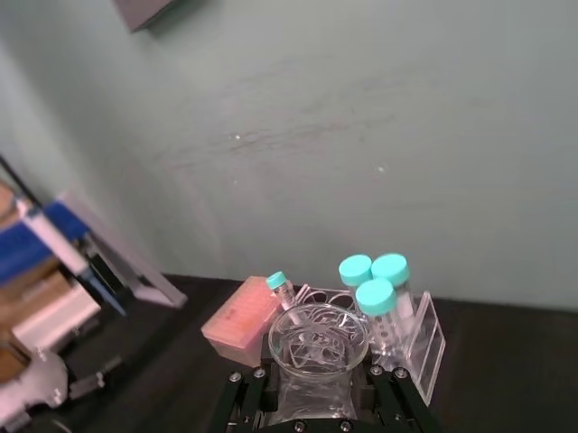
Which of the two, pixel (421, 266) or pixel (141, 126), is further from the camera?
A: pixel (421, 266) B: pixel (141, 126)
B: pixel (141, 126)
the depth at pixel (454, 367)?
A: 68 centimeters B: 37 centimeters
B: 37 centimeters
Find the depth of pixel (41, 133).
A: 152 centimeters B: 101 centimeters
A: 152 centimeters
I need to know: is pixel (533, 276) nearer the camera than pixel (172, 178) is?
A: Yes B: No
A: Yes
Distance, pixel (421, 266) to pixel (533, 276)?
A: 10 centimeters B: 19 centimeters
B: 19 centimeters
